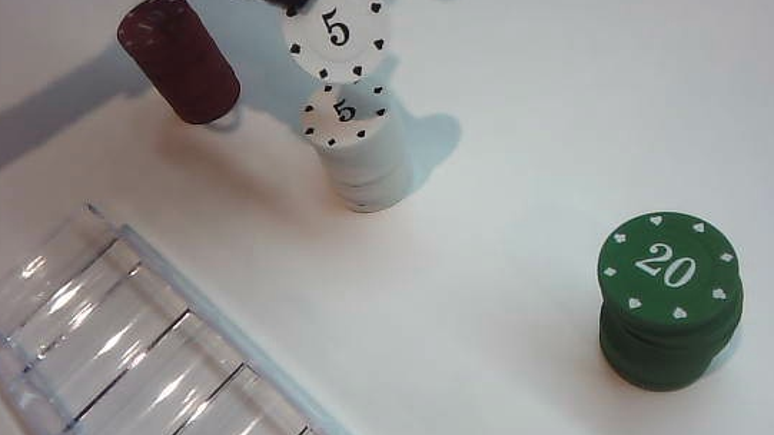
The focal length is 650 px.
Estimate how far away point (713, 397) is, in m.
0.226
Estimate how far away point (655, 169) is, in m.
0.277
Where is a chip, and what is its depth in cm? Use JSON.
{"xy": [335, 37], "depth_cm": 24.1}
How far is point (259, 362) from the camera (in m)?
0.274
